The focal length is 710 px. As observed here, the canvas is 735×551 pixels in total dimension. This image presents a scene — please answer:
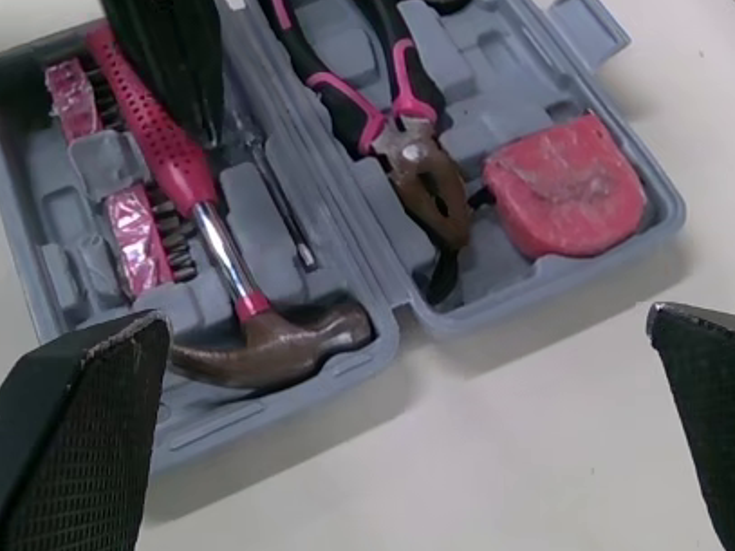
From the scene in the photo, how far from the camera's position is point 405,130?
299 millimetres

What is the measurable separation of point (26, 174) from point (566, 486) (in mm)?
249

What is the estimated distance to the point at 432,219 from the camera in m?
0.282

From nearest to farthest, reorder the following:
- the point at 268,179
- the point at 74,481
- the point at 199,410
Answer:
the point at 74,481
the point at 199,410
the point at 268,179

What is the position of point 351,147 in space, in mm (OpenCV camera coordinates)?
(-7, -55, 300)

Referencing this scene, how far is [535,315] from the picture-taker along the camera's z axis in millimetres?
278

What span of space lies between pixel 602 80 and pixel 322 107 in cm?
13.2

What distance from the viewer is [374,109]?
0.989ft

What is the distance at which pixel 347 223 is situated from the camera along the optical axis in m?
0.278

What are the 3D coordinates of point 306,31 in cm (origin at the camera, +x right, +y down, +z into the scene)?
(-2.9, -11.4, 32.9)

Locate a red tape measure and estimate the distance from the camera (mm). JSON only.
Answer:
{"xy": [562, 179], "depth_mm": 285}

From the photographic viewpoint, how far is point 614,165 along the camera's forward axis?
11.32 inches

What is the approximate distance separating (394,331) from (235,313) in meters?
0.059

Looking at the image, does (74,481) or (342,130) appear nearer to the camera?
(74,481)

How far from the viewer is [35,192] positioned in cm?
29.0

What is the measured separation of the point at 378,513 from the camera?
0.812 ft

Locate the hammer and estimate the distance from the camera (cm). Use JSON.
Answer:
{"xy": [277, 340], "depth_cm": 25.5}

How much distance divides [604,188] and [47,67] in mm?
246

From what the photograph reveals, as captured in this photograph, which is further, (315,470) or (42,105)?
(42,105)
